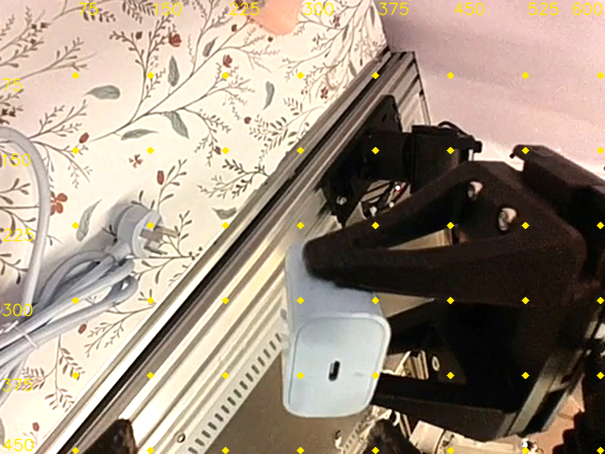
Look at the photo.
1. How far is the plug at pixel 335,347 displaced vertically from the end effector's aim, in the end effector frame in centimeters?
up by 1.3 cm
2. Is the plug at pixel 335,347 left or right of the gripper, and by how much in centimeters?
right by 2.2 cm
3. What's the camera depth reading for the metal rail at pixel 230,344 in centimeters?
roughly 40.3 cm
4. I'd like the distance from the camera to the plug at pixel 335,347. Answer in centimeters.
roughly 10.7 cm
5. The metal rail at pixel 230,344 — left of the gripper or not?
yep
